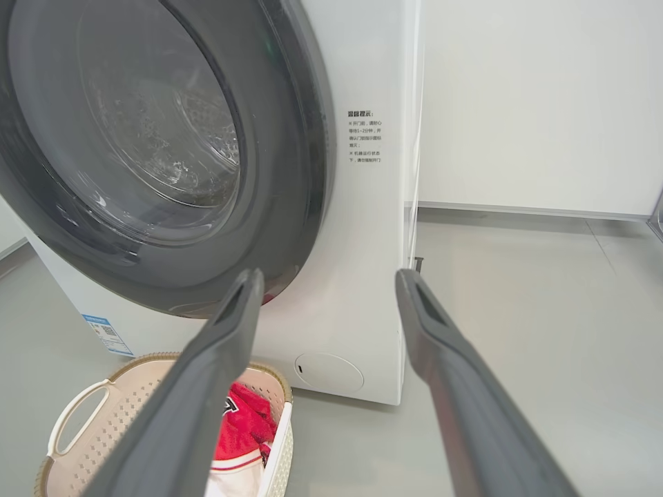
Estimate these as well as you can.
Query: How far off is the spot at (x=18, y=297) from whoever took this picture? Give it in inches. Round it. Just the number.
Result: 35
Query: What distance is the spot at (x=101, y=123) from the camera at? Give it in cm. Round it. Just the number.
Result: 40
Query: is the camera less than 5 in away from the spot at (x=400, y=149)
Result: No
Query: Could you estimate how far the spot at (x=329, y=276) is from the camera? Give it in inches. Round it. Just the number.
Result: 16
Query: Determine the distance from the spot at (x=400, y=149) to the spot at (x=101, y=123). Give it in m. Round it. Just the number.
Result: 0.37
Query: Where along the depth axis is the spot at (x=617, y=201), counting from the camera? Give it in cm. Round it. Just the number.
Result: 83
